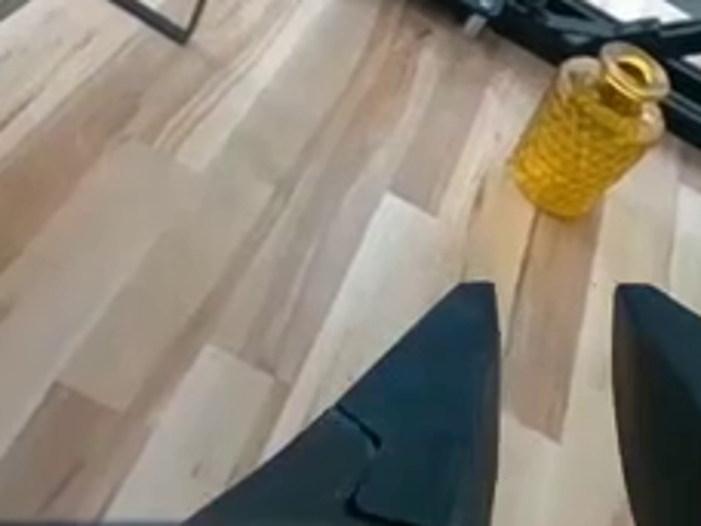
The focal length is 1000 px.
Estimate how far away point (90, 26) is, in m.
0.541
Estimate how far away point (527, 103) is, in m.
0.685
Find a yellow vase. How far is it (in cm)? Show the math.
Location: (588, 136)
Edge pixels: (523, 191), (653, 60)
Apparent size = sqrt((653 - 523)^2 + (191 - 60)^2) = 185 px
Real size: about 11.1 cm
Distance = focal length * real size / apparent size = 1000 * 11.1 / 185 = 60.0 cm
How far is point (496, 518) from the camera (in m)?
0.452
